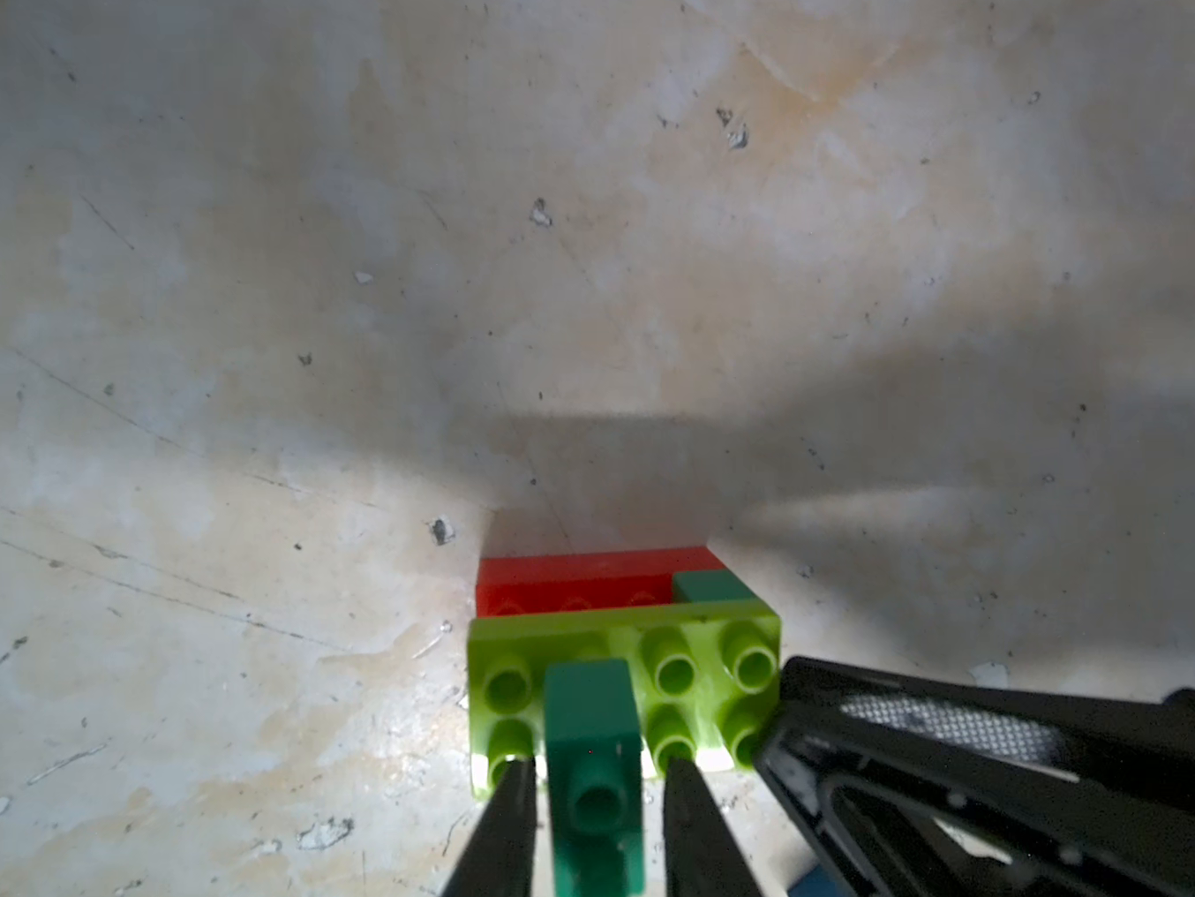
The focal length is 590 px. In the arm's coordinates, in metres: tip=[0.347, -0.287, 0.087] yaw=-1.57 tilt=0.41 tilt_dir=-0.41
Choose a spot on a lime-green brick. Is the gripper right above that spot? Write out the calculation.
Lime-green brick: at (706, 666)
Spot straight below the gripper: (610, 788)
Offset right in the picture ≈ 0.023 m
Offset up in the picture ≈ 0.008 m
Picture right, in the arm's axes = (cos(yaw), sin(yaw)) = (cos(-1.57), sin(-1.57)) = (0.001, -1.000)
Picture up, in the arm's axes = (-sin(yaw), cos(yaw)) = (1.000, 0.001)
Move = offset right × picture right + offset up × picture up = 0.023 × (0.001, -1.000) + 0.008 × (1.000, 0.001) = (0.008, -0.023) m
New position = tip + move = (0.347, -0.287) + (0.008, -0.023) = (0.355, -0.310) m
Distance to move = √(0.008² + (-0.023)²) = 0.024 m
Lined up (within 0.02 m)? 0.024 ≥ 0.02, so no
